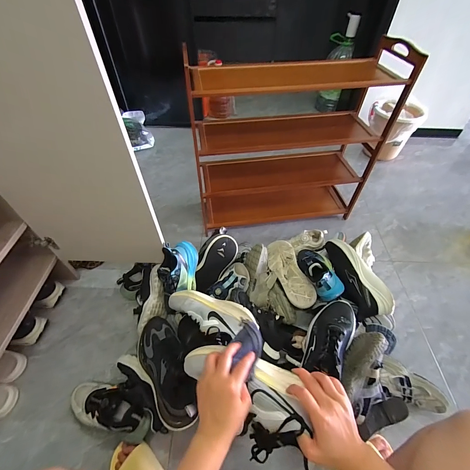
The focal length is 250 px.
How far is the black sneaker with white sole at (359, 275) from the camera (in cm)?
83.0
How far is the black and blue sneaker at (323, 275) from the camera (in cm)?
87.3
